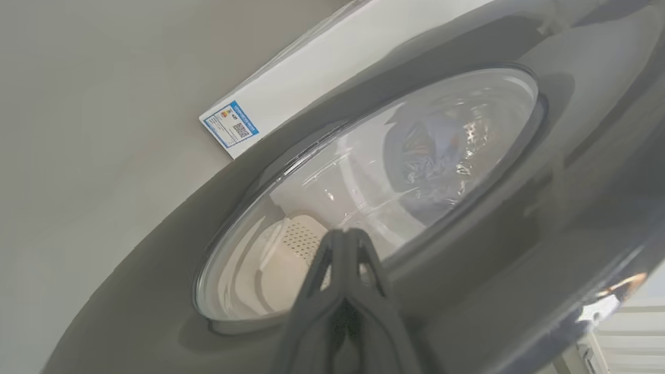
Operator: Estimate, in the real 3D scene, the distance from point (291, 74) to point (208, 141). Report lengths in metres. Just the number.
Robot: 0.256
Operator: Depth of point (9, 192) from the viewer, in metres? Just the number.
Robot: 0.499
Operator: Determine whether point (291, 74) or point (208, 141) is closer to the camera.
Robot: point (291, 74)
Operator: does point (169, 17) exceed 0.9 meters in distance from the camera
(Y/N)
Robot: N
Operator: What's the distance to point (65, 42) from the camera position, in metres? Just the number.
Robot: 0.572
